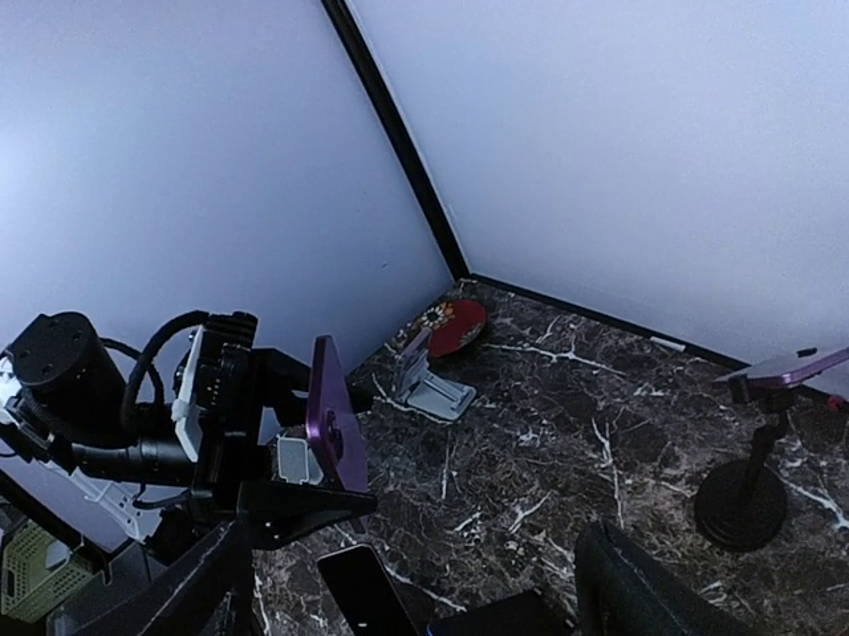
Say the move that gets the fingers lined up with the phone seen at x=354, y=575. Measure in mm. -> Jog 62 millimetres left and 342 millimetres down.
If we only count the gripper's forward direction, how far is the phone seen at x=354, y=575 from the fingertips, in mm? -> Approx. 206 millimetres.
